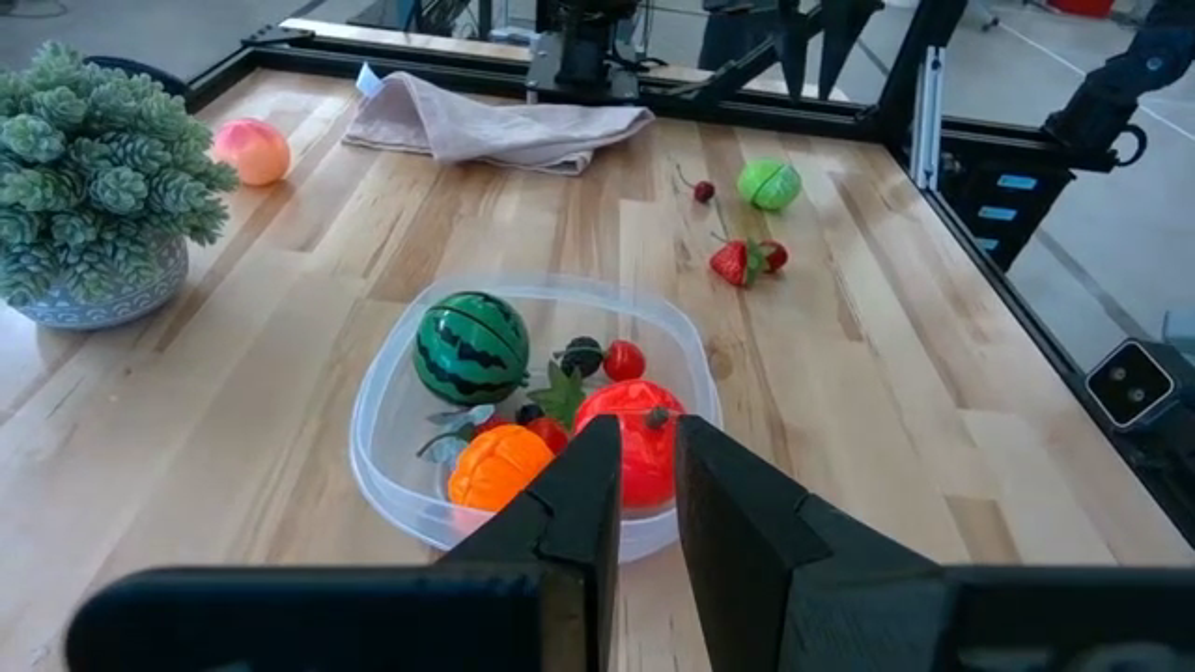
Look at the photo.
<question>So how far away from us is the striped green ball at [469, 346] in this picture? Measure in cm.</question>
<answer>31 centimetres.</answer>
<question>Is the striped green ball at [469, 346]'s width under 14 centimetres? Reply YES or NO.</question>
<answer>YES.</answer>
